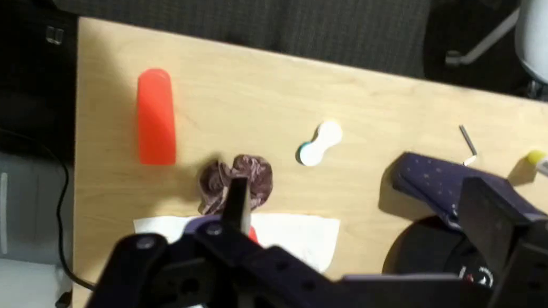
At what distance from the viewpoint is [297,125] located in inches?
19.50

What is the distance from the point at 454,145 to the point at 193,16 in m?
0.892

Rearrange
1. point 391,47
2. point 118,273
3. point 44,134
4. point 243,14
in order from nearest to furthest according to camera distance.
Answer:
point 118,273 < point 44,134 < point 243,14 < point 391,47

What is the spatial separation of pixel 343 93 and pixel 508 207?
0.370 metres

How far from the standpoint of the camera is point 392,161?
52.9cm

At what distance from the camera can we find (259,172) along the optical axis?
486 mm

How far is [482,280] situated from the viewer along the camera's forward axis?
53.3 centimetres

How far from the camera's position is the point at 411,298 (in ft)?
0.294

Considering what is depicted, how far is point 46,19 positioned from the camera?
914 millimetres

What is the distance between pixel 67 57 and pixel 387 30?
927 millimetres

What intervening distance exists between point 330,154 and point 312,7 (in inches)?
32.04

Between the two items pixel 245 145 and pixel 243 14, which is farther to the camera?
pixel 243 14

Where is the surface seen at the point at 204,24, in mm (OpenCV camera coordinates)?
(-207, -391, 1173)

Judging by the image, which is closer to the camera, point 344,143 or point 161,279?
point 161,279

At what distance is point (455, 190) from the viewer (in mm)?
470

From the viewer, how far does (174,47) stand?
44.5 centimetres

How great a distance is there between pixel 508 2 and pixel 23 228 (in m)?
1.648

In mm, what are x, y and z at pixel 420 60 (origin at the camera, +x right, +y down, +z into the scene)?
(495, -315, 1297)

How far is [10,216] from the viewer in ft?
3.504

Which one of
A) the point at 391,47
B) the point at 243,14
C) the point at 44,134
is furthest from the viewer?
the point at 391,47

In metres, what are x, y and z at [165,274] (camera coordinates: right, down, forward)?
(-0.030, 0.033, 0.108)

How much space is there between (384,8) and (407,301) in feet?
4.185

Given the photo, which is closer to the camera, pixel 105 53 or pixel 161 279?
pixel 161 279
